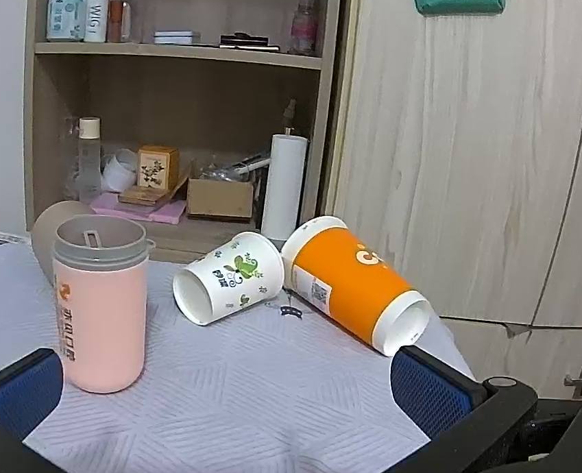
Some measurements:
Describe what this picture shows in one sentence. A pink cup stands on a pale cloth-covered surface near two paper cups lying on their sides, with gripper fingers at the edges and cluttered wooden shelves behind.
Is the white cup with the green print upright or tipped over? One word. Tipped
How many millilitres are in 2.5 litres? There are 2,500 millilitres in 2.5 litres.
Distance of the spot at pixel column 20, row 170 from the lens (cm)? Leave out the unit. 112.5
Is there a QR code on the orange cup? Yes, there's a QR code printed on a white patch on its side.
